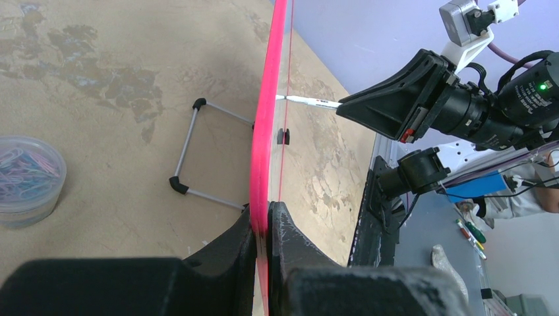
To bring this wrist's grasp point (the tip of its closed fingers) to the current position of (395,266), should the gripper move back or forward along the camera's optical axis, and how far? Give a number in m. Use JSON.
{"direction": "back", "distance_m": 0.115}

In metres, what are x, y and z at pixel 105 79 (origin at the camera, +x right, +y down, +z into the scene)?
(-0.216, -0.099, 0.340)

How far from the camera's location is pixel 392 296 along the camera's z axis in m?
0.031

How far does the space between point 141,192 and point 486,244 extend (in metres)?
1.266

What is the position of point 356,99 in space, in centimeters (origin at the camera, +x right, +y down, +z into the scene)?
(8.9, -7.5, 34.5)

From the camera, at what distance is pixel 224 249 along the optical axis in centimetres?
8.3

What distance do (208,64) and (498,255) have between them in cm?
123.6

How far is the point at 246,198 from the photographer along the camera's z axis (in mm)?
404

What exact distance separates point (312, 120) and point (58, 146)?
1.472 ft

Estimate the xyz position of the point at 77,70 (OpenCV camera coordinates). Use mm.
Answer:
(-237, -104, 322)

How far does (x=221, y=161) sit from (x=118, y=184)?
13.9cm

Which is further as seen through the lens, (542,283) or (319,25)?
(542,283)

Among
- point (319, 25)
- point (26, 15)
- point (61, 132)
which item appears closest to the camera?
point (61, 132)

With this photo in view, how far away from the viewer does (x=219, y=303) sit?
0.051m

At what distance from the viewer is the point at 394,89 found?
315 millimetres

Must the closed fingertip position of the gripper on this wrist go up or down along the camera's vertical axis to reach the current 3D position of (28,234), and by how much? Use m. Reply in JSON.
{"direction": "down", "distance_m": 0.037}

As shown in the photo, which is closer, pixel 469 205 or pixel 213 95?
pixel 213 95

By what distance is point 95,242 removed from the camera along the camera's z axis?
26.4 centimetres

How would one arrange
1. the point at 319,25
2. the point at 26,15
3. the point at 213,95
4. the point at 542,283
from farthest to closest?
the point at 542,283, the point at 319,25, the point at 213,95, the point at 26,15

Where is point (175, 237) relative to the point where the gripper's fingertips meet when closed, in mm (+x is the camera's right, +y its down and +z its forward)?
(-113, 60, 166)

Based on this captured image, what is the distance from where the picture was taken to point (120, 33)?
1.261ft

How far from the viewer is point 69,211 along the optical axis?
10.25 inches

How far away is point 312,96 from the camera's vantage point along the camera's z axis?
2.169 ft

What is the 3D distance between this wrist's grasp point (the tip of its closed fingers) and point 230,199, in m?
0.247

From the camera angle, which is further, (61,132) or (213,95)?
(213,95)

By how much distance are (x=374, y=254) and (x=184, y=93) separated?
1.454 feet

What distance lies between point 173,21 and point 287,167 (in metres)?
0.307
